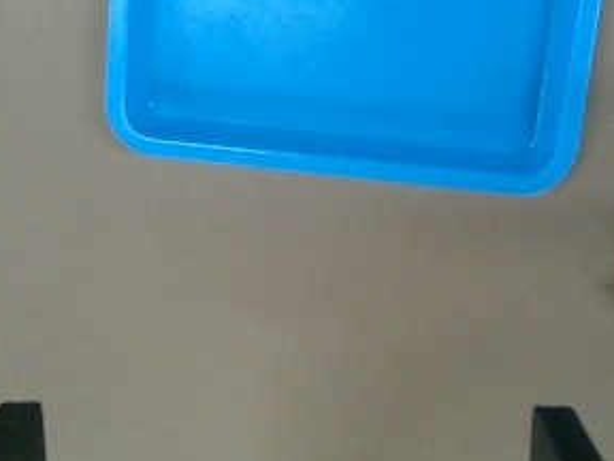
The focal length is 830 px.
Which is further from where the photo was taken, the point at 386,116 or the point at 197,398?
the point at 197,398

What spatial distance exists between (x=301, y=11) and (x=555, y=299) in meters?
0.289

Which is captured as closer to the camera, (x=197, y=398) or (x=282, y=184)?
(x=282, y=184)

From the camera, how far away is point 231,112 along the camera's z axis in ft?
1.979

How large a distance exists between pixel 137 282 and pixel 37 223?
89 millimetres

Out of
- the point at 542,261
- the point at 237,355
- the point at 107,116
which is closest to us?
the point at 107,116

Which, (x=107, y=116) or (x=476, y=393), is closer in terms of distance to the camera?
(x=107, y=116)

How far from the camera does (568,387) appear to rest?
652 millimetres

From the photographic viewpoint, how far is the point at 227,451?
0.690 m

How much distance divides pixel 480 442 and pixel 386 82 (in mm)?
297

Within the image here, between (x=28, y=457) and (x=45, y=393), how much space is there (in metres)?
0.564

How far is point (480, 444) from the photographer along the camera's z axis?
0.672 meters

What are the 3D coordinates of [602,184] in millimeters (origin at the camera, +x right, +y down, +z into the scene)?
(218, -34, 602)

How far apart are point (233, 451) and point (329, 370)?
0.347ft

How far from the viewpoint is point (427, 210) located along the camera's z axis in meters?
0.617

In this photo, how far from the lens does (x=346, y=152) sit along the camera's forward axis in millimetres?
584

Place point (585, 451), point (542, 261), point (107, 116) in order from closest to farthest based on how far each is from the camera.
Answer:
point (585, 451) < point (107, 116) < point (542, 261)

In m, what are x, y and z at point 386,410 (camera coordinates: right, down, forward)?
(0.064, 0.140, 0.668)

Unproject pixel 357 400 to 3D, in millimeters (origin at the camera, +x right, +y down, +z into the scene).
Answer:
(40, 132, 668)

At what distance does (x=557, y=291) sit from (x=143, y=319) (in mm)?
319

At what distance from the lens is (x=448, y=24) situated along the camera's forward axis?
57.3 centimetres

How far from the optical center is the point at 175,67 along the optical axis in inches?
23.49

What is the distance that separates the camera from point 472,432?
669 millimetres
